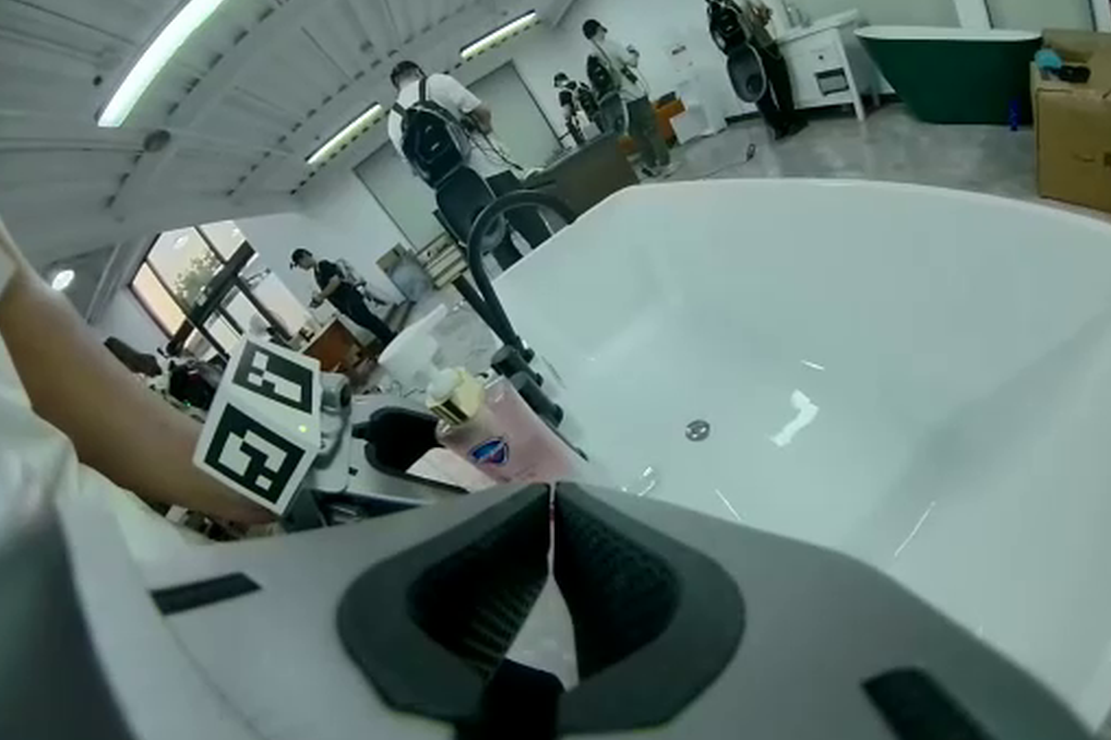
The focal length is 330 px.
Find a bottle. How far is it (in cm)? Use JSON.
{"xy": [487, 424], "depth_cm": 23.3}
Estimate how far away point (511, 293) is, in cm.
119.5
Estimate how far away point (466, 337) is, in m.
2.65
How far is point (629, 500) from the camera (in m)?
0.09
